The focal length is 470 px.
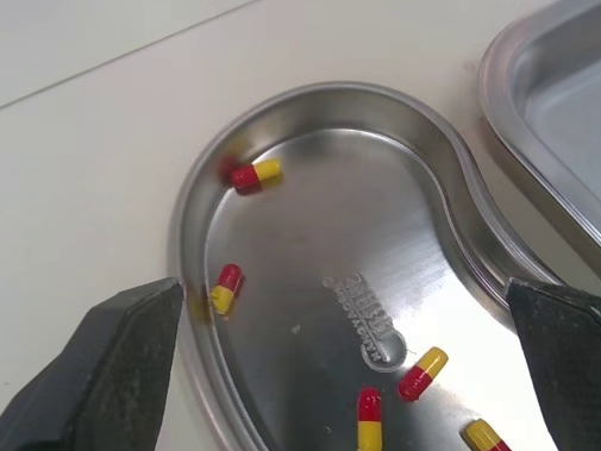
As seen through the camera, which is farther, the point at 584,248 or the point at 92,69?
the point at 92,69

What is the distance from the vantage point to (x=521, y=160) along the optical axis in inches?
6.47

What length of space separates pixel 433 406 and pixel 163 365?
100mm

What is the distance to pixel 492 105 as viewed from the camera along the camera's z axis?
0.586 ft

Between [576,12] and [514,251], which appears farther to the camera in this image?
[576,12]

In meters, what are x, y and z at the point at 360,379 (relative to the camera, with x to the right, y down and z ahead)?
(0.020, 0.052, 0.156)

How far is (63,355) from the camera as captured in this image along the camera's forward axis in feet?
0.21

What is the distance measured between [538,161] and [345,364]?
98 mm

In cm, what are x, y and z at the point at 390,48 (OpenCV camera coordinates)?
(4.4, -8.7, 23.3)

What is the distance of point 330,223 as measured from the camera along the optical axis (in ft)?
0.62

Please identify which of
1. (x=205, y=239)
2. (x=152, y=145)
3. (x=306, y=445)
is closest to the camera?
(x=306, y=445)

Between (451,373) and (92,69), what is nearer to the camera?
(451,373)

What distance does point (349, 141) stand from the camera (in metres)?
0.20

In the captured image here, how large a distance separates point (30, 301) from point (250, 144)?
109 millimetres

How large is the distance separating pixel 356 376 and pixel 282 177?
0.09 m

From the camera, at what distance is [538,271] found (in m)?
0.15

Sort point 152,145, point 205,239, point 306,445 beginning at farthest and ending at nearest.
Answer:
point 152,145, point 205,239, point 306,445

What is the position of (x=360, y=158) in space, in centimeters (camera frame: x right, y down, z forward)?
(2.5, -2.7, 19.7)

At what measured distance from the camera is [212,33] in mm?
257

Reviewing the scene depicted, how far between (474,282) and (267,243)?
80 millimetres

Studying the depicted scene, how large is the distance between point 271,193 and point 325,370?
0.08 meters

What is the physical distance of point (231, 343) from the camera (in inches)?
6.45

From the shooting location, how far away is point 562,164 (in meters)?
0.16
